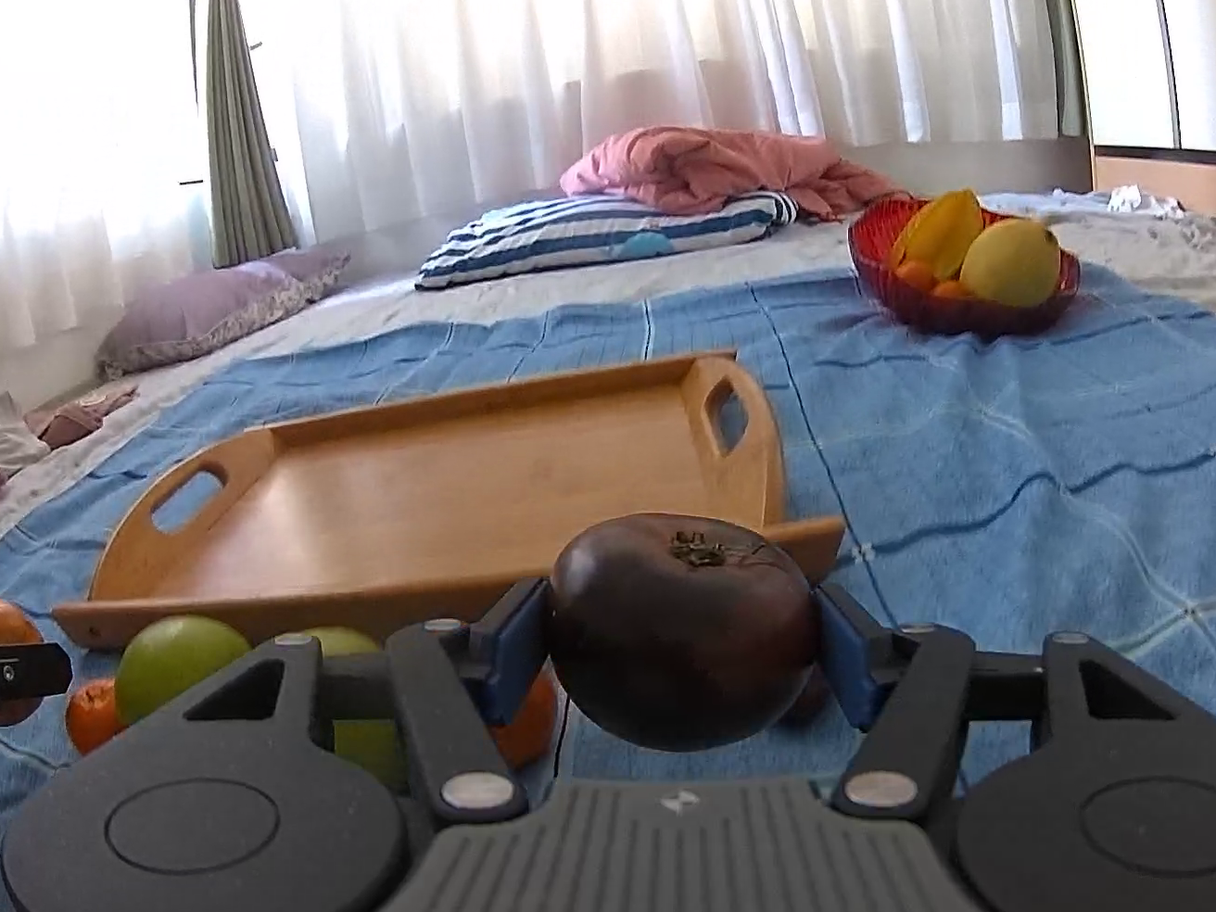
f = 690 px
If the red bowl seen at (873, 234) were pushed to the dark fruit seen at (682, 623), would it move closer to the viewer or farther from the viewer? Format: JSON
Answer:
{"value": "closer"}
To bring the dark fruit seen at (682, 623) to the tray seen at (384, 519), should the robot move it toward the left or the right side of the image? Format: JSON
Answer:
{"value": "left"}
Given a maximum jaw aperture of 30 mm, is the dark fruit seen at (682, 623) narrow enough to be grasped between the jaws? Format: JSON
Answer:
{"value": false}
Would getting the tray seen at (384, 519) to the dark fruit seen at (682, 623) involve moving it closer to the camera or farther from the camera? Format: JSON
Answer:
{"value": "closer"}
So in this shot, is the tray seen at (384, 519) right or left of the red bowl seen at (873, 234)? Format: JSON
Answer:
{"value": "left"}
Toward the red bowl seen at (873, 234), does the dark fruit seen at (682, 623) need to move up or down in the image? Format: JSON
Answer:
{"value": "up"}
